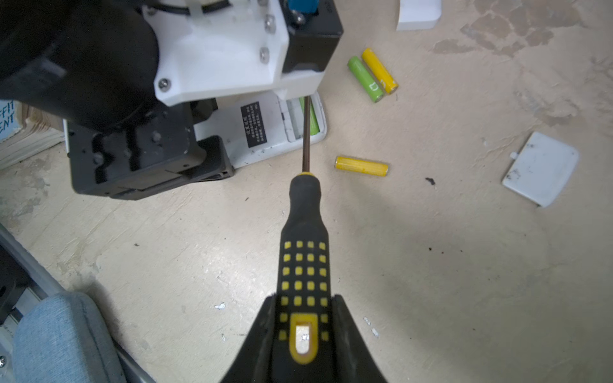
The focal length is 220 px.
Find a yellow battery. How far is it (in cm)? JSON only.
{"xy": [388, 83], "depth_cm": 18.8}
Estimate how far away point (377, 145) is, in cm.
18.9
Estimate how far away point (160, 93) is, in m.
0.098
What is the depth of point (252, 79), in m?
0.107
